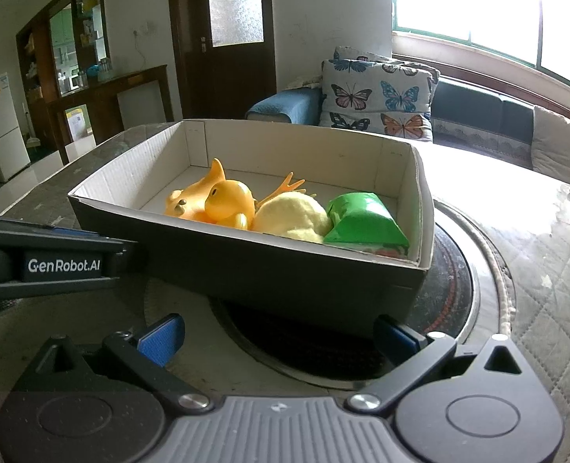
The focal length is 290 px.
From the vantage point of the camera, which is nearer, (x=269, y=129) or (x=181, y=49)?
(x=269, y=129)

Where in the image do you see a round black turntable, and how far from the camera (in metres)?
(452, 280), 0.231 metres

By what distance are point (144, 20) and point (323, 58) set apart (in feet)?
5.454

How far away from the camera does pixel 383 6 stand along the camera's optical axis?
1388 millimetres

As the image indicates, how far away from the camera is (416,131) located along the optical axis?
53.66 inches

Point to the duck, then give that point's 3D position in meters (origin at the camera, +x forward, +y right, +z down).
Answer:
(230, 202), at (0.217, -0.041, -0.022)

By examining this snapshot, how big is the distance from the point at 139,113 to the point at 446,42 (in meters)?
2.795

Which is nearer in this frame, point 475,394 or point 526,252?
point 475,394

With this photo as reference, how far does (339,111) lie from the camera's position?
1485 mm

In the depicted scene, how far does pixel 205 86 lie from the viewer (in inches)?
91.64

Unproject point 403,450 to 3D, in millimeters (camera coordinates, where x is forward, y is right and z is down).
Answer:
(39, 22, 39)

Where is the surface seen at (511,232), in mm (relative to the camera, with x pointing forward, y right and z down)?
(283, 279, -3)

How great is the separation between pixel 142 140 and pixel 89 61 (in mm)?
3184

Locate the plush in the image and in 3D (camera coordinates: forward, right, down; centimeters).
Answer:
(291, 216), at (21.1, 0.4, -1.1)

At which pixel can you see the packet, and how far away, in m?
[361,219], 0.189 m

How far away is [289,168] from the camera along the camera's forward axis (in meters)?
0.351

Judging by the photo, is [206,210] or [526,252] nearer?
[206,210]

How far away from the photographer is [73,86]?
2.973 m

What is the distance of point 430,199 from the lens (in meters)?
0.205

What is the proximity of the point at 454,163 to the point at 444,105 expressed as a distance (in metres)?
1.414

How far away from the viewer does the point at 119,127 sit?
8.344 feet
